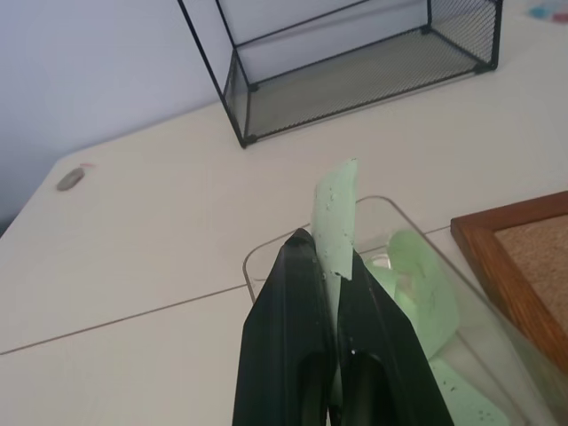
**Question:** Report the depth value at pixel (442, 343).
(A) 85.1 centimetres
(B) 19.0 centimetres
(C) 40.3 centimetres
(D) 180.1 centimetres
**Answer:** B

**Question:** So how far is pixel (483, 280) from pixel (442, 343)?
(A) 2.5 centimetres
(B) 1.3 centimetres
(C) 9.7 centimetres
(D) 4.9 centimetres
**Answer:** D

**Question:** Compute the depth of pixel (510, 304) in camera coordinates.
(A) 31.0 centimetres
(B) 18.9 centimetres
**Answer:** B

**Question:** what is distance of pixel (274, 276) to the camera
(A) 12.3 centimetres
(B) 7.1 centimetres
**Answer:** B

